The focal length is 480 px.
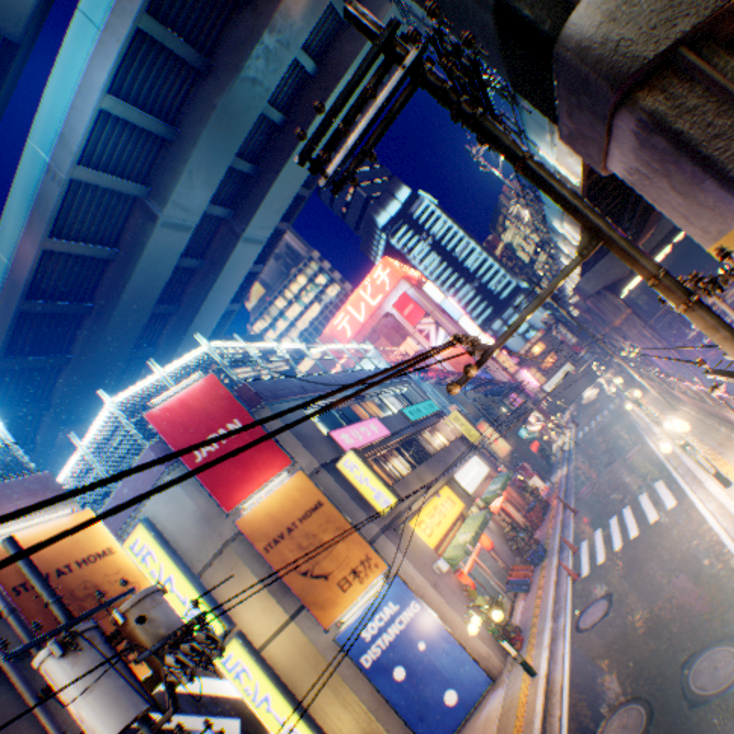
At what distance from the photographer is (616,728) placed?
8.35 metres

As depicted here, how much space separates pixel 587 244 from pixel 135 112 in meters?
21.9

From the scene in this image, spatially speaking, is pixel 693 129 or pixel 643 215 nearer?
pixel 693 129

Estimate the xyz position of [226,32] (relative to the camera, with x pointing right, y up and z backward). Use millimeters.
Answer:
(-5569, 13508, -21683)

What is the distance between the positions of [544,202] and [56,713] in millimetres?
24611

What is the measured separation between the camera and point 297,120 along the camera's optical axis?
2675 centimetres

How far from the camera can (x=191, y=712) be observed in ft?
33.9

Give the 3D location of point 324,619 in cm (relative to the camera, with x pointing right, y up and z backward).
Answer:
(-122, -758, -1404)

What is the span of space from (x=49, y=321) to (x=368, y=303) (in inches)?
1813

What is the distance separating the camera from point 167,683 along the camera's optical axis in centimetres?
687

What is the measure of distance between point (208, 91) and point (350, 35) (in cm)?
810

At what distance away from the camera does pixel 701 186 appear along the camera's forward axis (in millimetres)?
7809

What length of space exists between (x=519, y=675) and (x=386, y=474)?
31.0ft

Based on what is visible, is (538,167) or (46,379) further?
(46,379)

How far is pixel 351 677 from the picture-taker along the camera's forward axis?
13555 mm

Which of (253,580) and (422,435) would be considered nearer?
(253,580)

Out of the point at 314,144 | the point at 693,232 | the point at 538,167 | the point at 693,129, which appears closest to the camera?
the point at 538,167

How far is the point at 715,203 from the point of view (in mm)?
7846

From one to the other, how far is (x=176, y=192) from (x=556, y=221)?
60.2 ft

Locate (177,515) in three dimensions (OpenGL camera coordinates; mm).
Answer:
(-5945, -4794, -15743)

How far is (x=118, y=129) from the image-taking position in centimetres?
2169

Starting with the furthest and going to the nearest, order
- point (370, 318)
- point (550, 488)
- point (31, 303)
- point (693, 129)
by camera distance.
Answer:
point (370, 318) > point (550, 488) > point (31, 303) > point (693, 129)

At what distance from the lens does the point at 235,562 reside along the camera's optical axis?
587 inches
